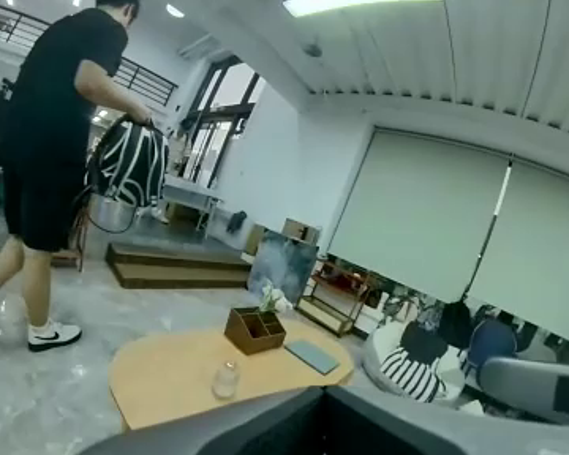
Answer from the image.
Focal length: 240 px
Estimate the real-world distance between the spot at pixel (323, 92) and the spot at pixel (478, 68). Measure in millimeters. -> 2018 mm
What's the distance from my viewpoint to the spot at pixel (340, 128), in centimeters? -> 296.9 cm
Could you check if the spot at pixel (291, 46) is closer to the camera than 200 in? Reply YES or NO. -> YES
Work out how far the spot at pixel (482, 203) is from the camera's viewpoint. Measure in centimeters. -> 197.8 cm
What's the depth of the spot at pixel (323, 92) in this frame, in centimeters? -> 312.8 cm
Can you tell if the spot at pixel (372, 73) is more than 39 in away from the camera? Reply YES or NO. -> YES
